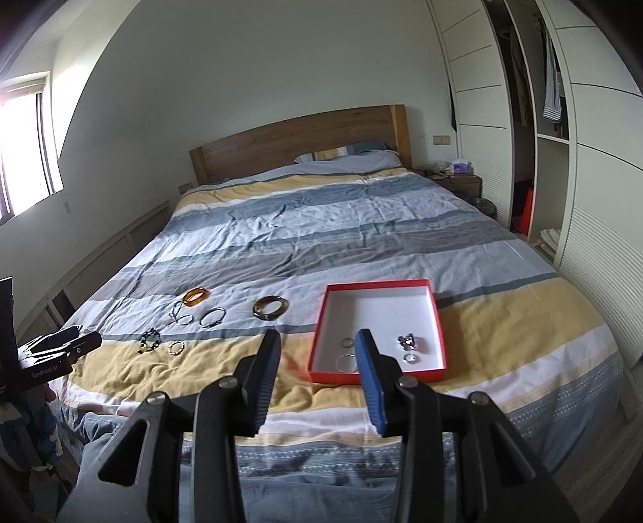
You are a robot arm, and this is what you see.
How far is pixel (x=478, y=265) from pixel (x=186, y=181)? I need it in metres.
Around 2.367 m, point to point.
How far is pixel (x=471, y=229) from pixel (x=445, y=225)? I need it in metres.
Around 0.093 m, point to point.
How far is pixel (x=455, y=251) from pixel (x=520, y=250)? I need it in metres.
Around 0.203 m, point to point.
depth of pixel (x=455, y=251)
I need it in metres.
0.575 m, roughly.
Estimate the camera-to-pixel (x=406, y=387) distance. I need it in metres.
0.073 m.
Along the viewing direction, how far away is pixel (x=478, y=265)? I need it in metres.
About 0.497 m from the camera.
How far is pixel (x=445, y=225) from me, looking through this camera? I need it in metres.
It's roughly 0.720 m from the lens.
